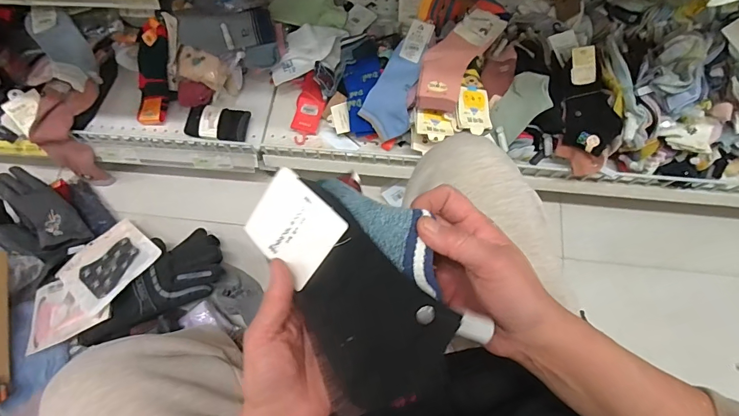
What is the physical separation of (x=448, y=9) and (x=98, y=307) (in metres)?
0.935

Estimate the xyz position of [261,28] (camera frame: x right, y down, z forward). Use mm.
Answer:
(-217, -358, 802)

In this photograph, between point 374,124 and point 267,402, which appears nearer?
point 267,402

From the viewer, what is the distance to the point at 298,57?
33.40 inches

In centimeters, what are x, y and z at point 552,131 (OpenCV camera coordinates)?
(33.0, -13.8, 71.9)

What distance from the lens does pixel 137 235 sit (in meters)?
0.849

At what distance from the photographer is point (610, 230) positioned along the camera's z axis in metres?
1.486

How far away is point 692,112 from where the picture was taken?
0.652 m

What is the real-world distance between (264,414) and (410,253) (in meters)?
0.151

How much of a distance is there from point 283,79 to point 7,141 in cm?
57.7

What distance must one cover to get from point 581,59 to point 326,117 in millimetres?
484

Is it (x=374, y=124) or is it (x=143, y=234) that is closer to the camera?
(x=374, y=124)

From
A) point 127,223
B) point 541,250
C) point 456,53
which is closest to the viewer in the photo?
point 541,250

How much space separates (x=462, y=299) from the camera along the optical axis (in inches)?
12.12

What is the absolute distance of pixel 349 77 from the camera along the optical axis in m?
0.800

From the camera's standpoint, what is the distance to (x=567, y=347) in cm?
26.2

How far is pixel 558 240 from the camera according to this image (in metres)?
0.871

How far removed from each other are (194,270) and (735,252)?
1.387 meters

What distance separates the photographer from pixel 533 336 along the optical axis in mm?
265

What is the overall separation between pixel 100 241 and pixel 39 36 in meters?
0.417

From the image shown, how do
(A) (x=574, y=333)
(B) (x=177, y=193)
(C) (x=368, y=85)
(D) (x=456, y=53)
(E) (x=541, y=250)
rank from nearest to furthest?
(A) (x=574, y=333), (E) (x=541, y=250), (D) (x=456, y=53), (C) (x=368, y=85), (B) (x=177, y=193)

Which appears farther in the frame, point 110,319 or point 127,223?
point 127,223

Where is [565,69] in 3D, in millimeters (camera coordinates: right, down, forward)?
(354, -249, 721)
